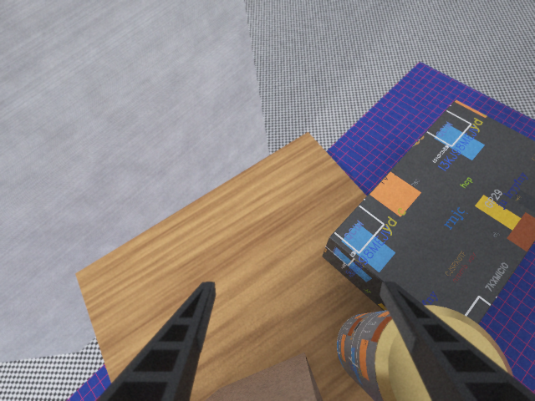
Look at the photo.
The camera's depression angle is 66 deg.
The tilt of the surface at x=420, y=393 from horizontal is 0 deg.
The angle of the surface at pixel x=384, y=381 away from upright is 45 deg.
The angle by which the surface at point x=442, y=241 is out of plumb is 90 deg.
